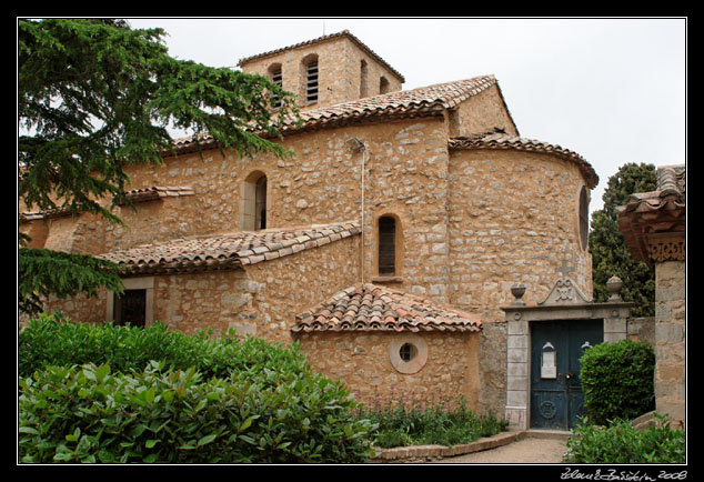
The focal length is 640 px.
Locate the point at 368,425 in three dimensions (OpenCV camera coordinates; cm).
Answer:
(15, 168, 582)

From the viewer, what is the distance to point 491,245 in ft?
45.1

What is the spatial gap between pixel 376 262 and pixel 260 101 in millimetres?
5009

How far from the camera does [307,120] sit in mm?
14516

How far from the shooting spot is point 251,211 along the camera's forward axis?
15695 mm

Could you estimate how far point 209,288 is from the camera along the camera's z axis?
11180 mm

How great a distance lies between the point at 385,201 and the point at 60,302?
23.3ft

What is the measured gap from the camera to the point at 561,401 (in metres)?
11.8

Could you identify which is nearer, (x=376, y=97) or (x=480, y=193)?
(x=480, y=193)

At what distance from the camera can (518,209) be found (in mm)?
13930

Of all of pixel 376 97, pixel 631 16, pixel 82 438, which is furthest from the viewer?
pixel 376 97

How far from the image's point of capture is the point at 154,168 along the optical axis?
16.5 m

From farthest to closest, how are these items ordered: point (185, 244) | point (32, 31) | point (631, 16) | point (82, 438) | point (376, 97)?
1. point (376, 97)
2. point (185, 244)
3. point (32, 31)
4. point (631, 16)
5. point (82, 438)

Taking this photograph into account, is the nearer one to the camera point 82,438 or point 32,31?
point 82,438

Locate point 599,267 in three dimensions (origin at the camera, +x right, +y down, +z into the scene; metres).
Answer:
(8.19, 0.86, 21.22)

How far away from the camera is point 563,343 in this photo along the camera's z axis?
12008 millimetres

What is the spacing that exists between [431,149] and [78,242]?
28.4 feet

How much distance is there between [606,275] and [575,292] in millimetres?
10035

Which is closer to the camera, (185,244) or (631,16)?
(631,16)

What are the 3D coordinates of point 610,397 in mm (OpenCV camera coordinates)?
(3891, 2351, 9648)

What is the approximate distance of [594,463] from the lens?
6.43 metres

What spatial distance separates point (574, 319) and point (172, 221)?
9230mm

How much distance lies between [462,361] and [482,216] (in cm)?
349
